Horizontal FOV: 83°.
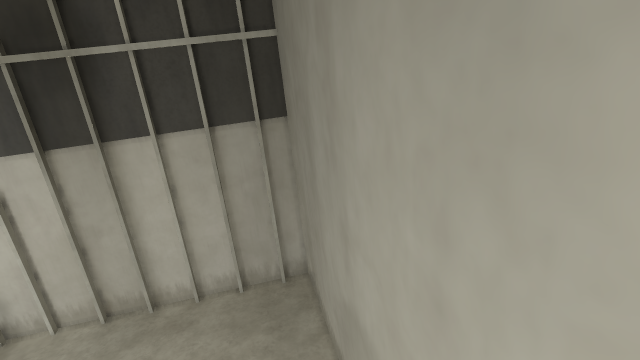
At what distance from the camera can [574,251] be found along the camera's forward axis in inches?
19.48

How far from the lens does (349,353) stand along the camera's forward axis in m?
2.349

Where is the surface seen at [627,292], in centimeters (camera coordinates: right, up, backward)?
(36.6, -13.4, -43.1)

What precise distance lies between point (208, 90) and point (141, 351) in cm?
235.3

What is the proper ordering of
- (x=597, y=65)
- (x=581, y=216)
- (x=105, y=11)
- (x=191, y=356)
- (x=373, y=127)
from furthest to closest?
(x=191, y=356) > (x=105, y=11) > (x=373, y=127) > (x=581, y=216) > (x=597, y=65)

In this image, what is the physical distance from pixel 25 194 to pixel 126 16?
1759mm

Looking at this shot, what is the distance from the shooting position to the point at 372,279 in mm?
1509

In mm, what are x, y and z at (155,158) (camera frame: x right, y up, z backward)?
(-1484, 194, -3263)

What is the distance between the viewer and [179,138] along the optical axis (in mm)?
3255

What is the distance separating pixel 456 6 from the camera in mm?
653

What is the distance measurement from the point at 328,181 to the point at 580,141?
5.300ft

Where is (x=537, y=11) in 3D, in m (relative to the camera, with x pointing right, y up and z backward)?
(0.292, 0.226, -0.486)

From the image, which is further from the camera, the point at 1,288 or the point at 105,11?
the point at 1,288

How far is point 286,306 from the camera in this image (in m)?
3.518

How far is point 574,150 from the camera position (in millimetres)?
468

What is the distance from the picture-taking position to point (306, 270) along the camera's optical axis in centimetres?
400.0

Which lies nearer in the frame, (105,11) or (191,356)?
(105,11)

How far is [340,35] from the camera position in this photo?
135.6cm

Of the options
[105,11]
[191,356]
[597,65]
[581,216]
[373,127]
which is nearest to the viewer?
[597,65]

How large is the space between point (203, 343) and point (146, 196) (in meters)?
1.420

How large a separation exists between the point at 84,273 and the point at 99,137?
129.5 cm

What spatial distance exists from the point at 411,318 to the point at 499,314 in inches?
19.52

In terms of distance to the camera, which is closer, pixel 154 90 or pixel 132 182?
pixel 154 90
